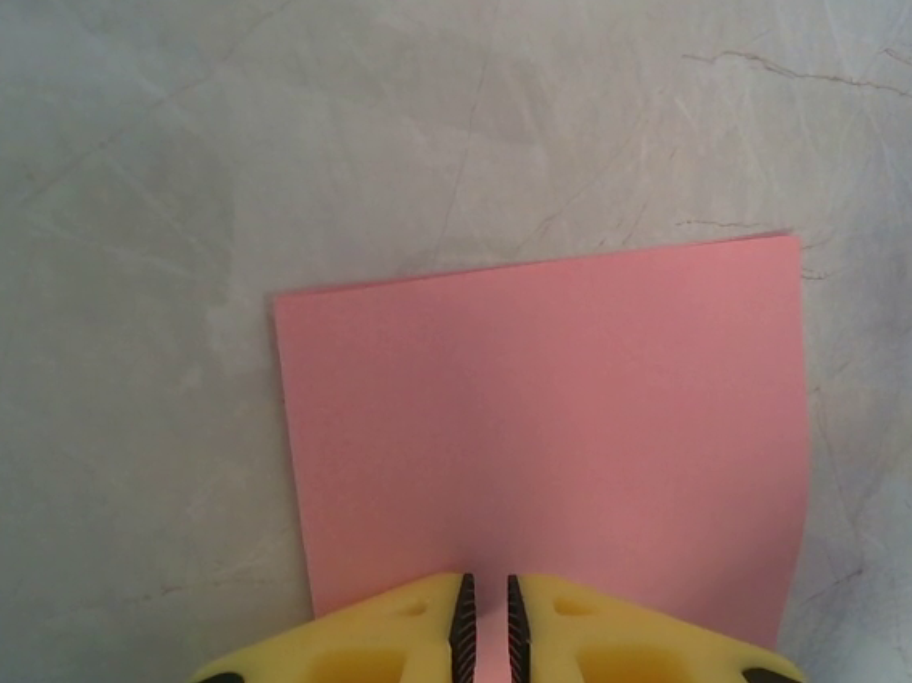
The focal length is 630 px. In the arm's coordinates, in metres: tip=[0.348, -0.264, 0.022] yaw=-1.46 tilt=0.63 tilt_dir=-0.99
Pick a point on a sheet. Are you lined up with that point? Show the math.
Sheet: at (542, 429)
Spot straight below the gripper: (483, 599)
Offset right in the image ≈ 0.010 m
Offset up in the image ≈ 0.025 m
Image right, in the arm's axes = (cos(yaw), sin(yaw)) = (cos(-1.46), sin(-1.46)) = (0.111, -0.994)
Image up, in the arm's axes = (-sin(yaw), cos(yaw)) = (0.994, 0.111)
Move = offset right · image right + offset up · image up = 0.010 · (0.111, -0.994) + 0.025 · (0.994, 0.111) = (0.026, -0.007) m
New position = tip + move = (0.348, -0.264) + (0.026, -0.007) = (0.374, -0.271) m
Length of the move = √(0.026² + (-0.007)²) = 0.027 m
Lined up (within 0.02 m)? 0.027 ≥ 0.02, so no
